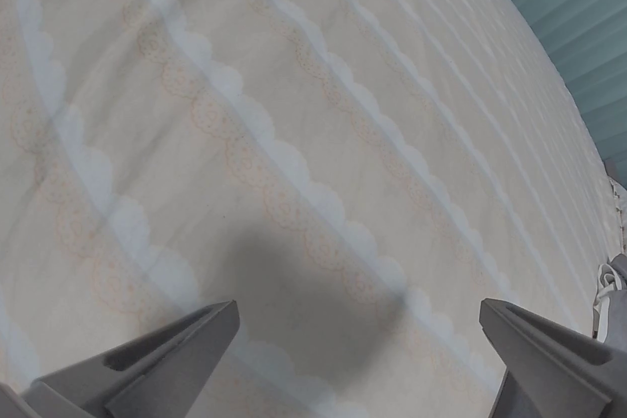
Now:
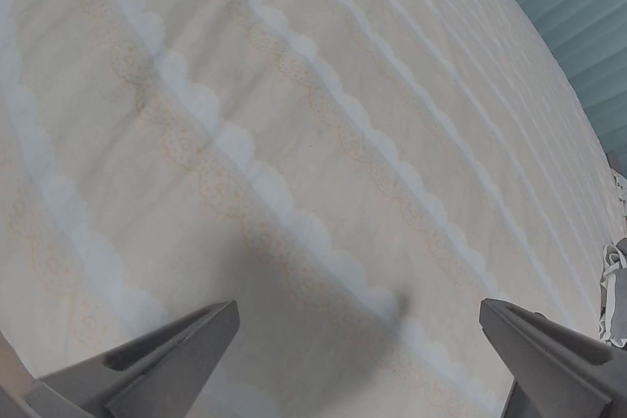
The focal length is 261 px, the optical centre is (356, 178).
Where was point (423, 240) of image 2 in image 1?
[371, 314]
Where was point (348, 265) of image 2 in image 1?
[269, 355]
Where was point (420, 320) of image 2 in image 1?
[363, 401]
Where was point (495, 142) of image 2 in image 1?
[478, 174]
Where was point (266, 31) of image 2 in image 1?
[184, 66]
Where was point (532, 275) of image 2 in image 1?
hidden
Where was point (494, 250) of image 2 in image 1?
[466, 307]
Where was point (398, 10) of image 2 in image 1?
[366, 20]
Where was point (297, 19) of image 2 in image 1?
[226, 45]
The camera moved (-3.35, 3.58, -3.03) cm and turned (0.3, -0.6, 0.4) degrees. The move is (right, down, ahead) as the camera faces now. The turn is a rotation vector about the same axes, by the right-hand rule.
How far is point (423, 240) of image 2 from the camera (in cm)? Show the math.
Match in image 1: (371, 314)
Lens distortion: too large to triangulate
Depth ≈ 16.5 cm
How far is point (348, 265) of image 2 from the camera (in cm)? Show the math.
Match in image 1: (269, 355)
Lens distortion: too large to triangulate
Depth ≈ 13.1 cm
